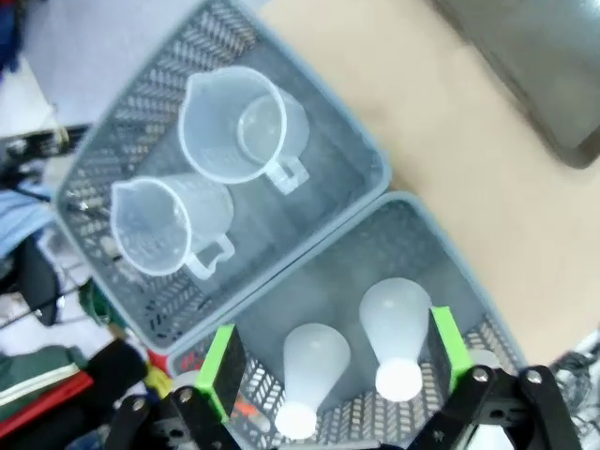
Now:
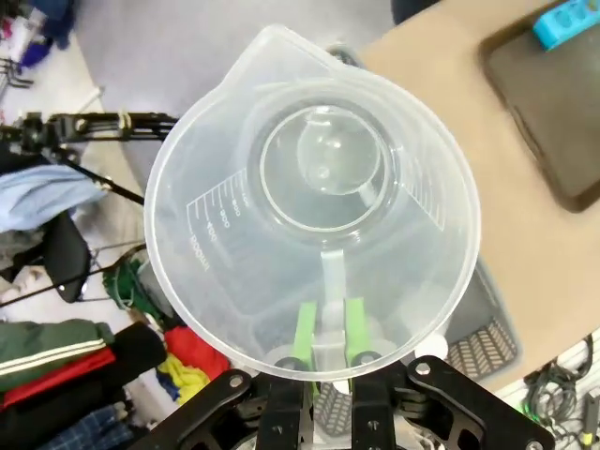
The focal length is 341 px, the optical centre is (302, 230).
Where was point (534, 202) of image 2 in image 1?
[522, 159]
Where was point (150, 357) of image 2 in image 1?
[130, 375]
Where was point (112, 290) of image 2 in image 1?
[89, 308]
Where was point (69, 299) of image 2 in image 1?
[47, 323]
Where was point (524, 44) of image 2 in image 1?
out of view
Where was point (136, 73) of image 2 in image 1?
[85, 82]
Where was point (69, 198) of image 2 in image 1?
[31, 222]
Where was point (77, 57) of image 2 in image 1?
[29, 78]
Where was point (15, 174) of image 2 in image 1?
out of view
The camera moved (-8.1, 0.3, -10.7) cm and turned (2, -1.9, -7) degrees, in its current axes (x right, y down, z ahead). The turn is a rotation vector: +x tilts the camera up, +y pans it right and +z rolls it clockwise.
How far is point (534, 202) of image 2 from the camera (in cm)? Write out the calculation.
In image 1: (522, 159)
Lens distortion: too large to triangulate
Depth ≈ 42.1 cm
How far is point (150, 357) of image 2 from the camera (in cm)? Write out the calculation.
In image 1: (130, 375)
Lens distortion: too large to triangulate
Depth ≈ 131.9 cm
